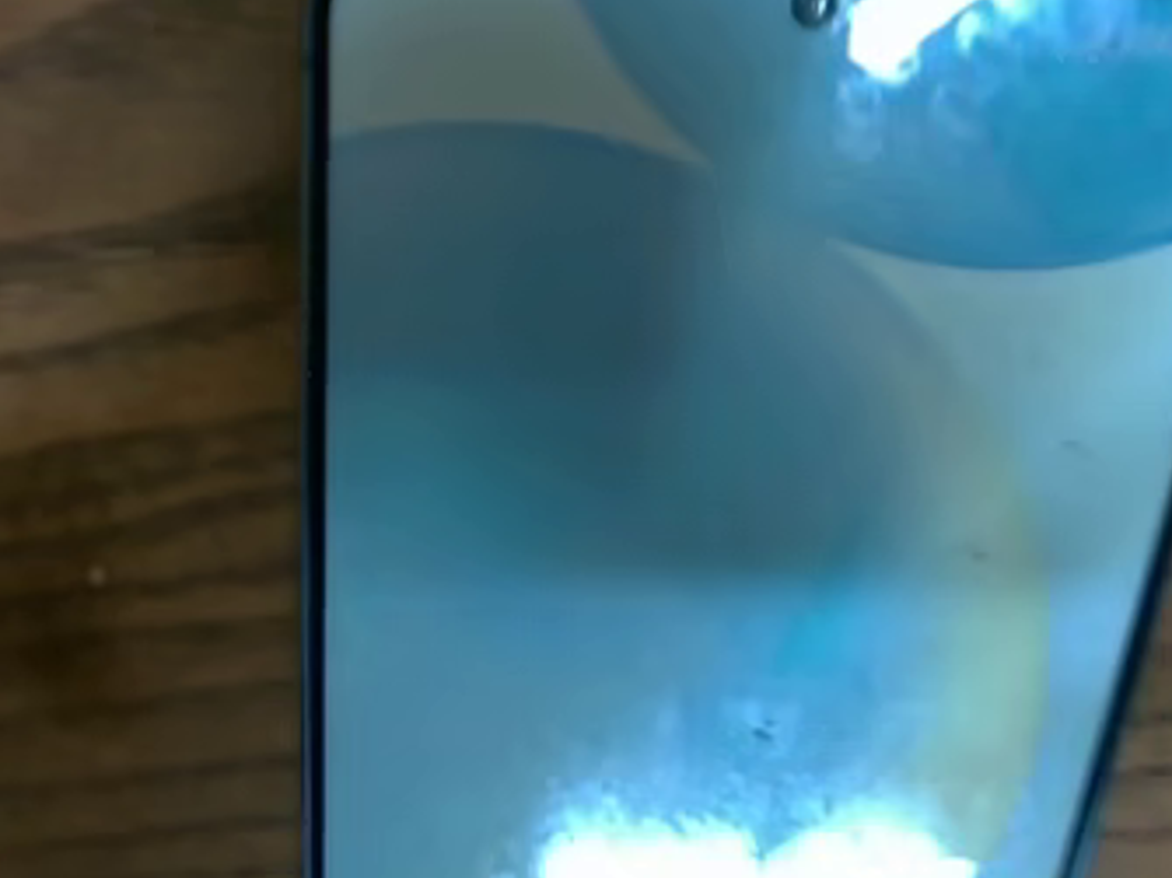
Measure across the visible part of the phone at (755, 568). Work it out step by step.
Physical size ≈ 7.5 cm
Endpoints: (308, 564), (1162, 572)
Size in pixels = sqrt((1162 - 308)^2 + (572 - 564)^2) = 854 px
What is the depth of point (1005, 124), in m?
0.085
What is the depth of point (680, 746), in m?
0.106
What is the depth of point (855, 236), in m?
0.089
